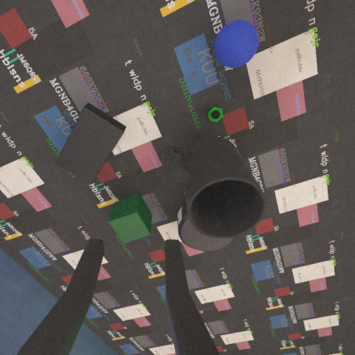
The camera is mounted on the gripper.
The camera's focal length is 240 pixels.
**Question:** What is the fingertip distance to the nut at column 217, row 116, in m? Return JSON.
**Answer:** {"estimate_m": 0.216}

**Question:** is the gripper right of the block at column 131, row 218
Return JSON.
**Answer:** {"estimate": true}

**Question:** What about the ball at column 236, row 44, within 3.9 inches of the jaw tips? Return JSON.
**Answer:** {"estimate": false}

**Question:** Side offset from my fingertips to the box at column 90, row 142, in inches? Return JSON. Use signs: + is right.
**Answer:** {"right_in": -2.8}

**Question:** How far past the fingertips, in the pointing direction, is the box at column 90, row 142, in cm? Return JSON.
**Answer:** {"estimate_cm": 18.7}

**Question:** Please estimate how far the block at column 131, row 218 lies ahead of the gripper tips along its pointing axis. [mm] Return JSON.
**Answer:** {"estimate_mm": 162}

